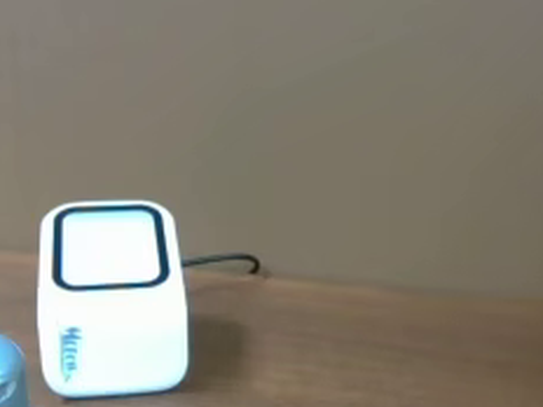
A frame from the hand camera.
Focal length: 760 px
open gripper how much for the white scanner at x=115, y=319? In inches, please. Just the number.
3.5
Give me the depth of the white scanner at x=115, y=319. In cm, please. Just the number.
45.3
